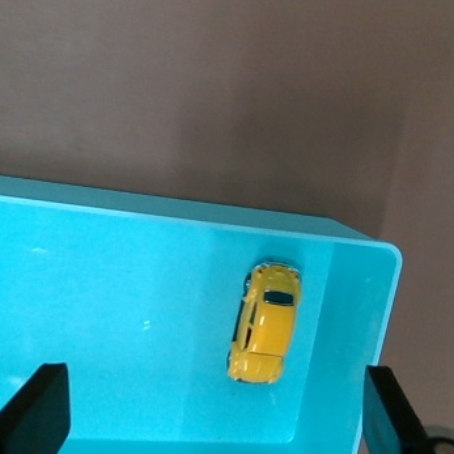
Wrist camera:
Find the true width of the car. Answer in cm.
4.8 centimetres
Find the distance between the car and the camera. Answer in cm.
40.3 centimetres
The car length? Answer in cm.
10.2 centimetres
